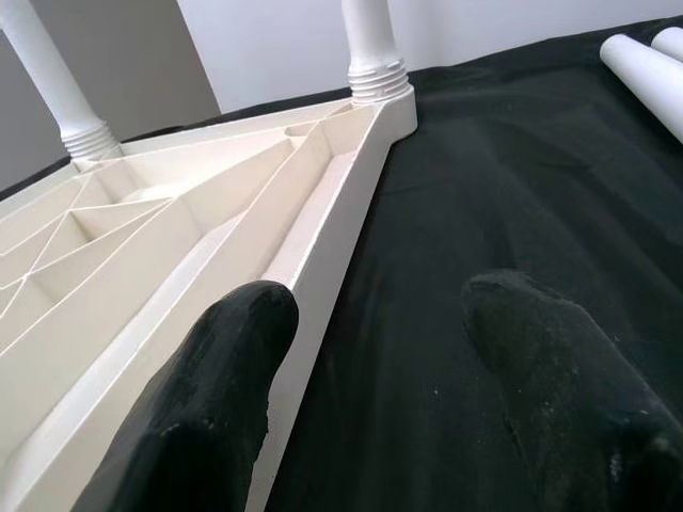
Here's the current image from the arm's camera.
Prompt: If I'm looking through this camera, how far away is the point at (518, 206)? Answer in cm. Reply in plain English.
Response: The camera sees the point at (518, 206) at a depth of 22.6 cm.

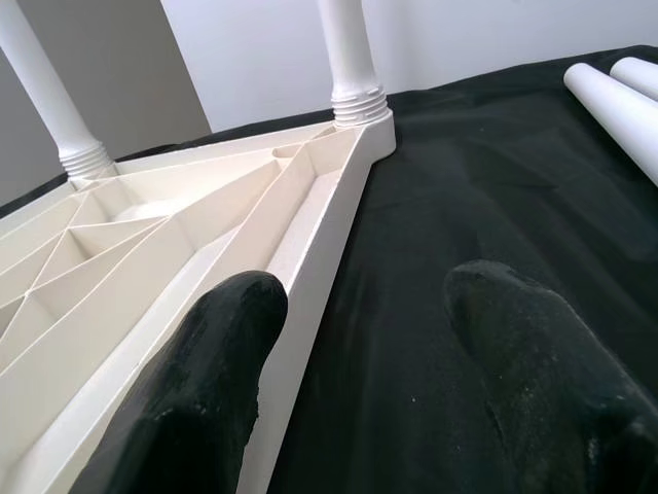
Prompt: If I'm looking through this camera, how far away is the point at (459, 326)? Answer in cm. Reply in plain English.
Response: The camera sees the point at (459, 326) at a depth of 9.7 cm.

